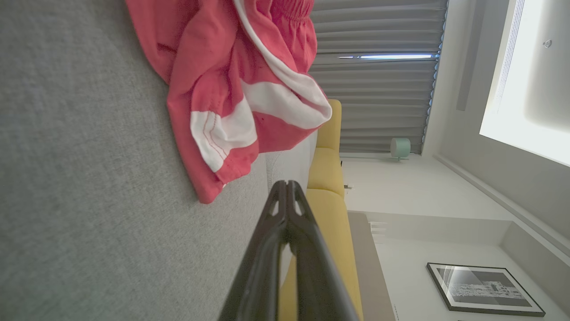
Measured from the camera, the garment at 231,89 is 0.15 metres away.
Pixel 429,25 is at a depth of 2.95 metres.
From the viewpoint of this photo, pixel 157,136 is 0.14 metres away.
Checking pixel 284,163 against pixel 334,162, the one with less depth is pixel 284,163.
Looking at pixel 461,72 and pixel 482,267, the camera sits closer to pixel 482,267.
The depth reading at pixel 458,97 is 3.10 metres.
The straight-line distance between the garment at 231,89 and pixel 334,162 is 2.28 metres.
